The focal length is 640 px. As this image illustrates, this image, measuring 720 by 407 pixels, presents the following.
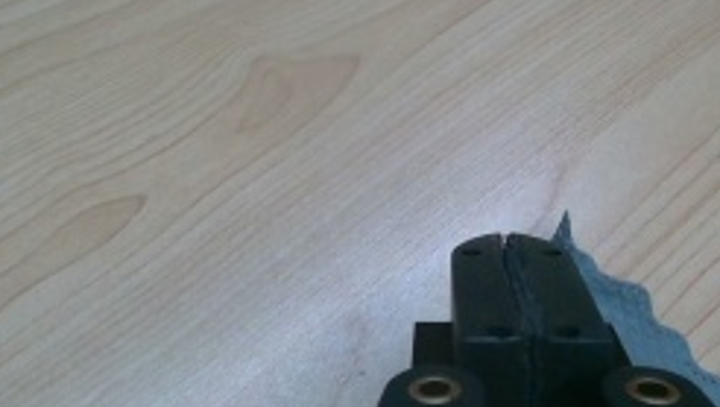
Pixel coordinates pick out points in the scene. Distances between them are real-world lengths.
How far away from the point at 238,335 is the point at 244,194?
0.118 ft

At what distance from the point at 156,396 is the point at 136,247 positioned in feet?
0.119

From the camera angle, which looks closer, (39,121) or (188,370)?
(188,370)

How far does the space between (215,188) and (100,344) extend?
1.72 inches

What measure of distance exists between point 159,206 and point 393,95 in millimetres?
66

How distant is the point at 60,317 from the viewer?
0.476ft

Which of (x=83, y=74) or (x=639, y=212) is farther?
(x=83, y=74)

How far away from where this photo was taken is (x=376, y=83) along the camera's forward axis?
176mm

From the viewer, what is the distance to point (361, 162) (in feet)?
0.533

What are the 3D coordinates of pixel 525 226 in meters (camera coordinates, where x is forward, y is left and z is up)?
(0.150, -0.040, -0.006)

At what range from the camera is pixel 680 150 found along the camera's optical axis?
0.521 feet

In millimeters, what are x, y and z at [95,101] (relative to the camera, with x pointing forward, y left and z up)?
(177, 67, 26)

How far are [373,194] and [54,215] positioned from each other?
7.5 centimetres

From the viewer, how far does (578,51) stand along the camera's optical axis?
0.587 ft

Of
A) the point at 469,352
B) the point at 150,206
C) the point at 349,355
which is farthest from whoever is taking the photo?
the point at 150,206

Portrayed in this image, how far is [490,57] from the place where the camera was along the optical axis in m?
0.179

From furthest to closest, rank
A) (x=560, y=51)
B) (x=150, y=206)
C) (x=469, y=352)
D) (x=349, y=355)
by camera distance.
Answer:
(x=560, y=51) > (x=150, y=206) > (x=349, y=355) > (x=469, y=352)

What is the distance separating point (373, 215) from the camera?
0.505 ft

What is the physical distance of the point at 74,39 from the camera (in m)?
0.189

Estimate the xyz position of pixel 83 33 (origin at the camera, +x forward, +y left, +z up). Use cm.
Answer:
(19.0, 7.5, 4.6)

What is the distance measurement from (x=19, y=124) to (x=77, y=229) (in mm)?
37

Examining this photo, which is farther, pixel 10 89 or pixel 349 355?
pixel 10 89

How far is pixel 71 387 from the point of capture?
0.137 m
